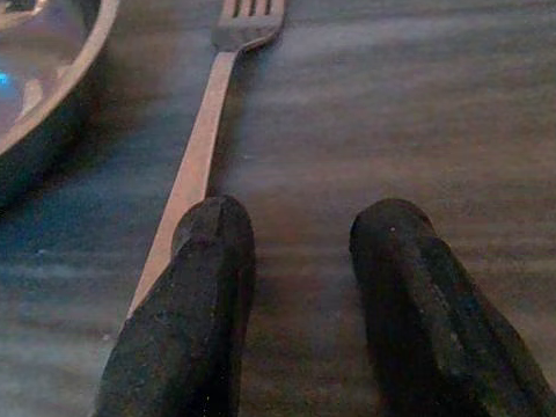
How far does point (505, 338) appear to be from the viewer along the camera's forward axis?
6.4cm

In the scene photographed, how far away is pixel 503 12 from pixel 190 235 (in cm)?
12.5

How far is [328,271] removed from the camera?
105 mm

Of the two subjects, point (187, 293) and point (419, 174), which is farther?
point (419, 174)

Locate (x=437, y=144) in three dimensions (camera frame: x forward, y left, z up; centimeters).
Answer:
(12.2, -4.1, 1.7)

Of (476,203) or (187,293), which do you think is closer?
(187,293)

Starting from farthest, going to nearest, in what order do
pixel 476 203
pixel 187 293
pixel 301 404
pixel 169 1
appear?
pixel 169 1 → pixel 476 203 → pixel 301 404 → pixel 187 293

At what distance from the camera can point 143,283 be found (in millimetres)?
112

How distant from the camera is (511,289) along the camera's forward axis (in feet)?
0.32

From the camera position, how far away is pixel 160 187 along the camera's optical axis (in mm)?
124

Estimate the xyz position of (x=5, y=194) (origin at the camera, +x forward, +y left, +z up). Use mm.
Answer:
(117, 70, 4)

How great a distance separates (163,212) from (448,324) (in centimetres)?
7.8

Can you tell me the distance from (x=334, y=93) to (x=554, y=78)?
5.9 cm

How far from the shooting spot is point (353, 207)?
0.12 metres

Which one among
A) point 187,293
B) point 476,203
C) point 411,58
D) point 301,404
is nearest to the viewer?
point 187,293

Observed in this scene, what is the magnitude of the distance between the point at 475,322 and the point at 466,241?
4.3 cm

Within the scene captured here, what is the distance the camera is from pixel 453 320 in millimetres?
65

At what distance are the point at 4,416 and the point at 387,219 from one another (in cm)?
8.9

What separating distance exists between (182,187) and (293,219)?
0.03 metres

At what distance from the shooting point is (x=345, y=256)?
0.352 feet

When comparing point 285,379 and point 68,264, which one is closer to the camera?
point 285,379

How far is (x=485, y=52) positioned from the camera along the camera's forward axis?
0.452 feet

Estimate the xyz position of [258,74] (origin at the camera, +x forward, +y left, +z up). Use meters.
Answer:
(0.148, 0.006, 0.043)
